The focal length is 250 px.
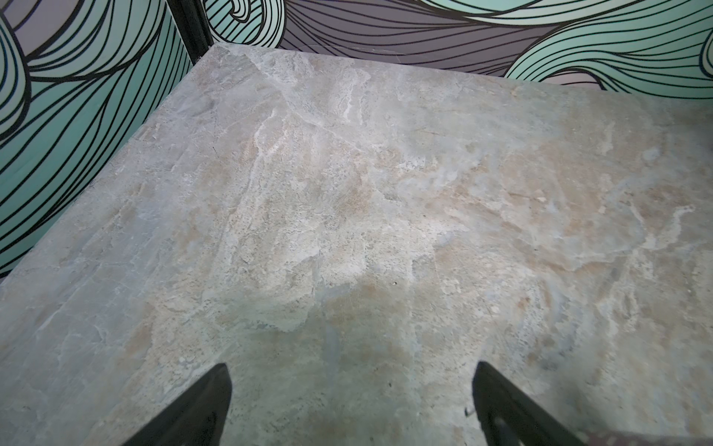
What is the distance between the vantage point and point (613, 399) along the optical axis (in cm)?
14.7

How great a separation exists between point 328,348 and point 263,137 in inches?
7.86

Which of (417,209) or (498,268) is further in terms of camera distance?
(417,209)

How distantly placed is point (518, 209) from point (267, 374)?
0.232 meters

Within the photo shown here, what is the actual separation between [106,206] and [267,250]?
137mm

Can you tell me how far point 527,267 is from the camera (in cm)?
19.1

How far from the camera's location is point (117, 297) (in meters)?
0.161

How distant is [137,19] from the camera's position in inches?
11.41

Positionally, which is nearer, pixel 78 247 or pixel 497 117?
pixel 78 247

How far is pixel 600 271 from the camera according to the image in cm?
19.3

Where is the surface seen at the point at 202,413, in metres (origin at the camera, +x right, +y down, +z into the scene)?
(-0.045, 0.051, 0.075)

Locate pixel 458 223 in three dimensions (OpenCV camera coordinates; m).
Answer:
(0.090, -0.005, 0.210)

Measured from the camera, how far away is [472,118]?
0.963ft

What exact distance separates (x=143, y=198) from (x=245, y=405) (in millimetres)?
174

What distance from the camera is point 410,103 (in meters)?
0.302

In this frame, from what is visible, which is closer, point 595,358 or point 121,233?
point 595,358

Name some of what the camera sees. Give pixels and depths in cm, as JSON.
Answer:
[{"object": "tabletop", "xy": [348, 194], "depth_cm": 22.0}]

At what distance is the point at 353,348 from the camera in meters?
0.153
